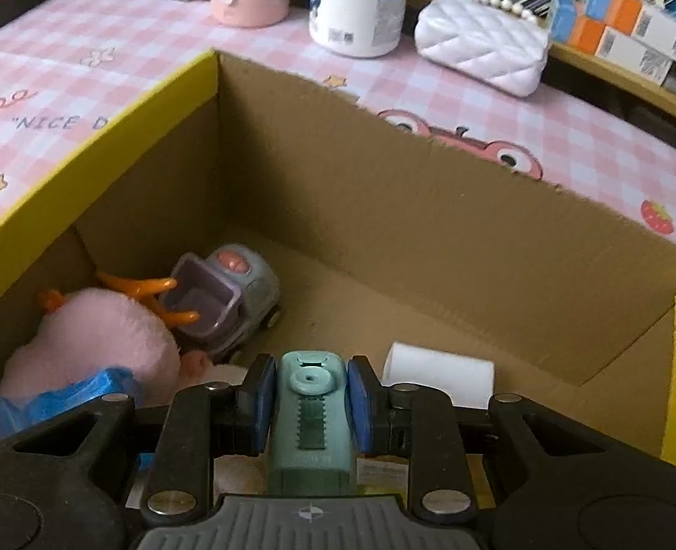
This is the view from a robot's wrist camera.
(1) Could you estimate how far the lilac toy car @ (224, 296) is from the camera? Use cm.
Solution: 20.8
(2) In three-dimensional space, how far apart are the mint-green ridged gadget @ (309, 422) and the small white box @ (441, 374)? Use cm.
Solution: 11.0
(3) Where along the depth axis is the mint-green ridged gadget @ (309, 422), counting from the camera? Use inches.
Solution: 4.7
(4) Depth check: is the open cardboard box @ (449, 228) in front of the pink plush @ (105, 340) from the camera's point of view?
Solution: No
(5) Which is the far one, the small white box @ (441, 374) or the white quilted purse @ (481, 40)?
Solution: white quilted purse
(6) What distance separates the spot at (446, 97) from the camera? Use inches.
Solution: 15.4
